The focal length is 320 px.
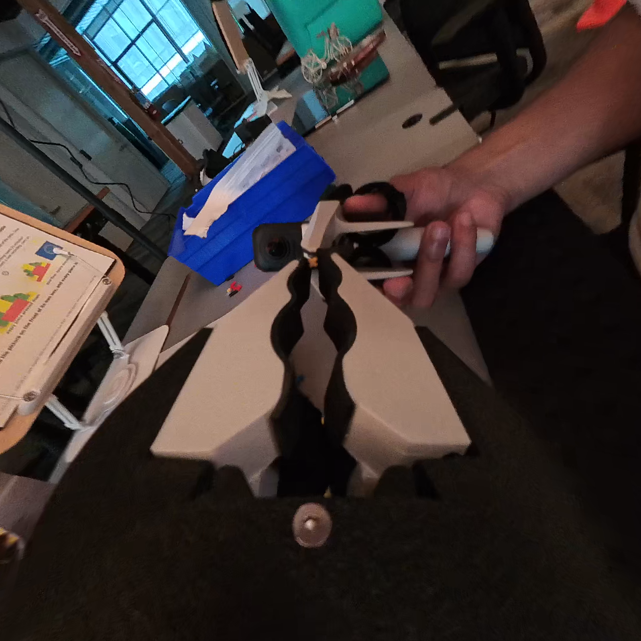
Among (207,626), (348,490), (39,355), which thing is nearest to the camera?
(207,626)

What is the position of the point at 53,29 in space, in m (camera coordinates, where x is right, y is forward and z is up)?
(-2.747, 3.080, 3.005)

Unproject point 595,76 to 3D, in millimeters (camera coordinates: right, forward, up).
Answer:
(228, 258, 204)

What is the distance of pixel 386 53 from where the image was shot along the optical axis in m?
0.83

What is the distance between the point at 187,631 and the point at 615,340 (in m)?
0.24

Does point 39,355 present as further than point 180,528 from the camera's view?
Yes

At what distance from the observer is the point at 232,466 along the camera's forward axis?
6.4cm

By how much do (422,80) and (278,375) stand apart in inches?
29.24

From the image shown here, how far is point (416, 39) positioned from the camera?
1101 millimetres

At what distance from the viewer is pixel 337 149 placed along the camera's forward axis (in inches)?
25.01

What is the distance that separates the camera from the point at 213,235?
51.2 centimetres

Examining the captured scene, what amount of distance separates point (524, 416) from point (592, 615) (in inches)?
6.98

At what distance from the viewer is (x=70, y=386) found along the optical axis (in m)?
2.26

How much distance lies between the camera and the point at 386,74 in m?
0.70

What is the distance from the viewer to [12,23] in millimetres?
3914

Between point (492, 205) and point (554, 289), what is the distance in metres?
0.08

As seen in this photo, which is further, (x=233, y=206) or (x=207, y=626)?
(x=233, y=206)

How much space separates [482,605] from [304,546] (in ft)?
0.08

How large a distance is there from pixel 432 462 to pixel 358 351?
0.108 ft

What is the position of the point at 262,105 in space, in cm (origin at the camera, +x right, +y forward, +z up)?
(-23.9, 125.7, 88.4)

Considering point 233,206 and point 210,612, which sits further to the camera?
point 233,206

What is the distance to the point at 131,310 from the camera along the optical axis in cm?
293.3

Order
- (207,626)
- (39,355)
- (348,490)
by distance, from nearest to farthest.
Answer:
(207,626), (348,490), (39,355)
